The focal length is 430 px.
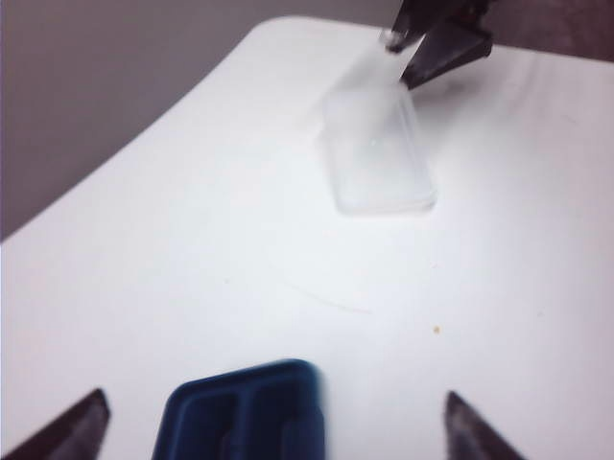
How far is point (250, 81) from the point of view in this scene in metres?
0.439

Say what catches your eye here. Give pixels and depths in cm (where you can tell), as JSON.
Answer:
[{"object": "lid", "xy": [379, 154], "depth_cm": 34.2}, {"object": "tray", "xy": [244, 411]}]

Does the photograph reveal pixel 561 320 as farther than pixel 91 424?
Yes

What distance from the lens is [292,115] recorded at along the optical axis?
392mm

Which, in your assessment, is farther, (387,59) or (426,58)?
(387,59)

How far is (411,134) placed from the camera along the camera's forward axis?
36.0 centimetres

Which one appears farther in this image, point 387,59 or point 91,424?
point 387,59

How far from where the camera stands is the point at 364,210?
0.976 feet

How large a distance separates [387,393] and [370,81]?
1.044 feet

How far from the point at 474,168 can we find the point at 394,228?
0.090 metres

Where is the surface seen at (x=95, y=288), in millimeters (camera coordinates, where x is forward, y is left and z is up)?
(260, 131, -34)

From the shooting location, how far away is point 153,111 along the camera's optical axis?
1.413 feet

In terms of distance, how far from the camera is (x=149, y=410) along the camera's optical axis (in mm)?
206

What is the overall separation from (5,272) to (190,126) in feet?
0.595

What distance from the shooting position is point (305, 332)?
23.2 cm

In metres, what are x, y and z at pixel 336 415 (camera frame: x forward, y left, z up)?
(0.200, -0.010, -0.084)

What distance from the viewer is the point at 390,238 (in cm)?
27.7

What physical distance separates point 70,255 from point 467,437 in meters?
0.273
